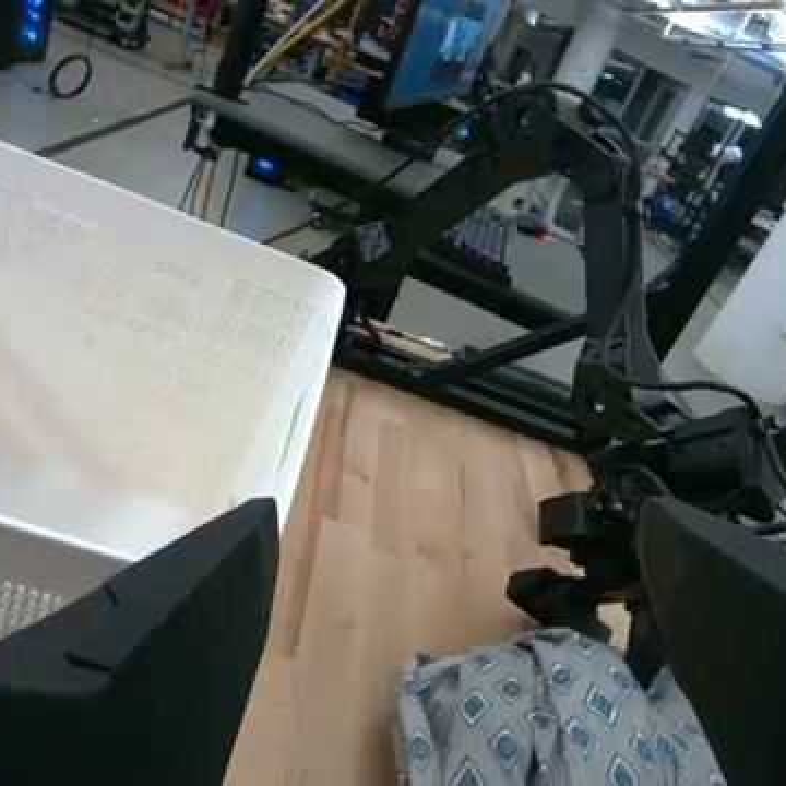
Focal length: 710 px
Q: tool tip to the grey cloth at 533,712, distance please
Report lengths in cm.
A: 32.1 cm.
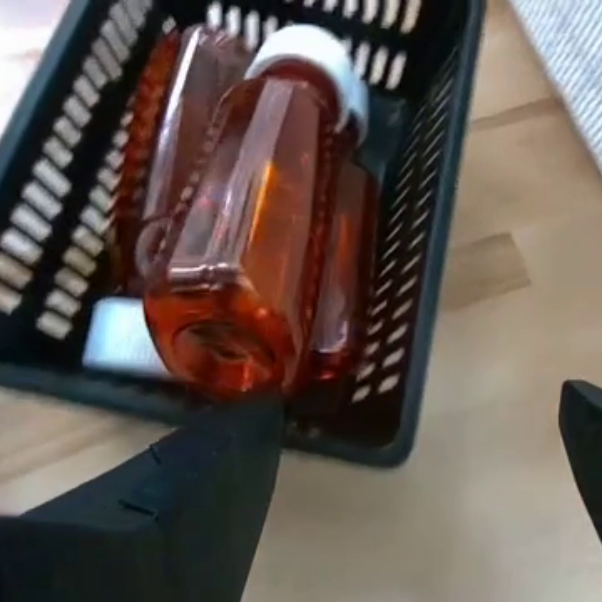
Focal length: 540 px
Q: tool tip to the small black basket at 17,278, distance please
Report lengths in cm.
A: 10.3 cm.
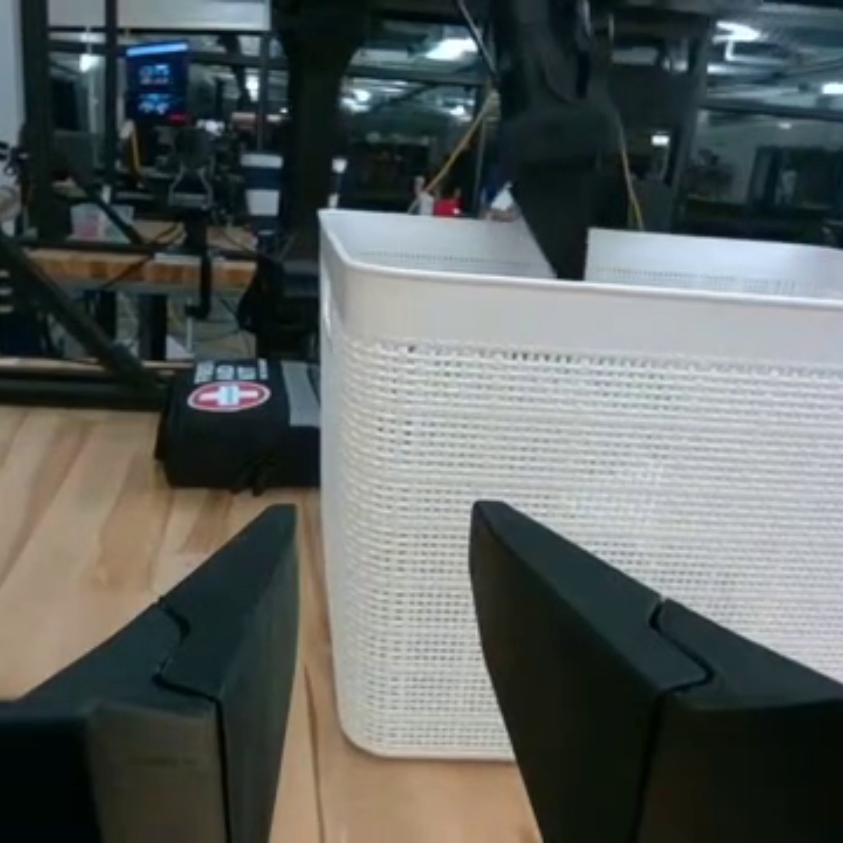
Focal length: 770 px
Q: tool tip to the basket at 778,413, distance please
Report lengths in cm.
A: 17.8 cm.
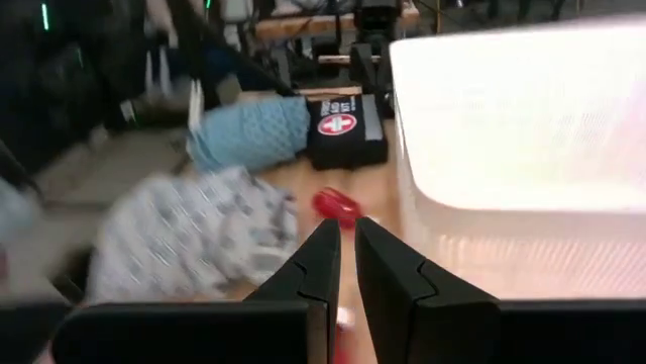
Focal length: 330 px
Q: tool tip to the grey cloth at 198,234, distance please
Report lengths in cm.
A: 28.2 cm.
